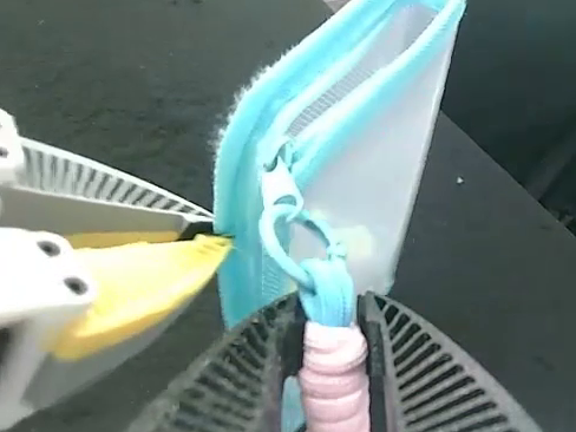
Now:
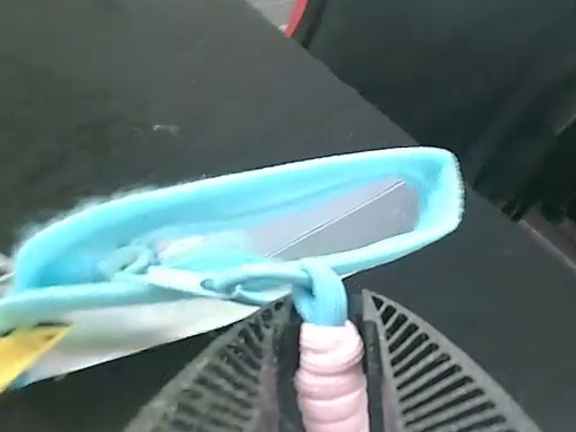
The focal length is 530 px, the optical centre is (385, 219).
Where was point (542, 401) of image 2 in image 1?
out of view
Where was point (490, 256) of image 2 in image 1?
[571, 291]
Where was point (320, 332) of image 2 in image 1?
moved
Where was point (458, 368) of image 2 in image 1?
on the gripper
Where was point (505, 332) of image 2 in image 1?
out of view
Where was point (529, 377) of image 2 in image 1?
out of view
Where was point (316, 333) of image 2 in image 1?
moved
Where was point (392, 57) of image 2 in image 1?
[471, 64]
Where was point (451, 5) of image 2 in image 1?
[539, 15]
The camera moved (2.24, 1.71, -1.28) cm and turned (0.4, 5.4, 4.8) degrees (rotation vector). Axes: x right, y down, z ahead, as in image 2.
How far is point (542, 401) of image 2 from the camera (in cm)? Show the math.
Same point in image 1: out of view, so can't triangulate
Depth by eye ≈ 36.4 cm
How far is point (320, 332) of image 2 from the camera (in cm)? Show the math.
Same point in image 1: it moved, so can't triangulate
Depth by eye ≈ 12.5 cm
